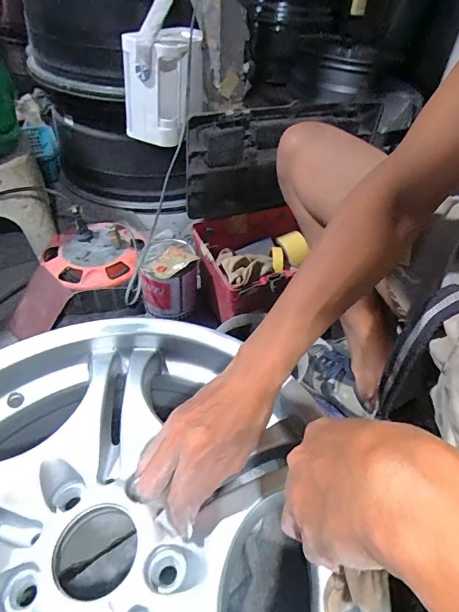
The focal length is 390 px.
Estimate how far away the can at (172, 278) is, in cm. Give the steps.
Edge pixels: (169, 238), (169, 319)
True span ≈ 15.1 cm
Apparent span = 319 − 238 = 81 px
Depth = focal length × true span ÷ apparent span = 390 × 15.1 ÷ 81 = 72.7 cm
